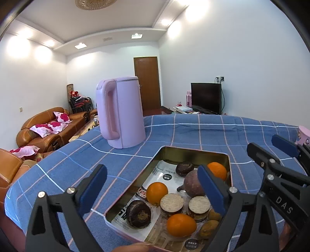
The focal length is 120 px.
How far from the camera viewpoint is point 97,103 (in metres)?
0.261

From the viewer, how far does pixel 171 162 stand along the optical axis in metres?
0.272

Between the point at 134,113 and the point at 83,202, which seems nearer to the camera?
the point at 83,202

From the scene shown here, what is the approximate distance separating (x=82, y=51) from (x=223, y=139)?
4.964m

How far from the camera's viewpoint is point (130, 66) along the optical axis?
372.3 cm

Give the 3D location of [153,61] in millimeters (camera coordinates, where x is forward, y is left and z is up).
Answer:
(3830, -71, 2666)

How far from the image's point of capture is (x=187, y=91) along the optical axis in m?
2.520

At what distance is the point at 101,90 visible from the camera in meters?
0.248

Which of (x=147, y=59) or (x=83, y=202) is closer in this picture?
(x=83, y=202)

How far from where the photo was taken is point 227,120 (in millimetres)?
365

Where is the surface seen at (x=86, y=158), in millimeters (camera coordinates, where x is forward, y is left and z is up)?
(300, 188, -73)

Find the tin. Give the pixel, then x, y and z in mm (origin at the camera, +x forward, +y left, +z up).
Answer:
(195,153), at (235, -93, -43)

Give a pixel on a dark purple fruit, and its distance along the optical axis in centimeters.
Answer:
[192, 183], 15.7 centimeters

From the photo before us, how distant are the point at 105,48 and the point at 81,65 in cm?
108.4

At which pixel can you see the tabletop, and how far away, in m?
(213,131), 0.365 m

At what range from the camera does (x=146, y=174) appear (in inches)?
8.21

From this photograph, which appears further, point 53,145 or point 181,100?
point 181,100

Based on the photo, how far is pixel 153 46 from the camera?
361.6cm

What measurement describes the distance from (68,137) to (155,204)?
2.351 metres

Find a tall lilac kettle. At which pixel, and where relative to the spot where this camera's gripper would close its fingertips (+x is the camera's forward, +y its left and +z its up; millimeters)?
[121,112], offset (194, 85, 91)

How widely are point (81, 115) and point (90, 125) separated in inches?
52.27
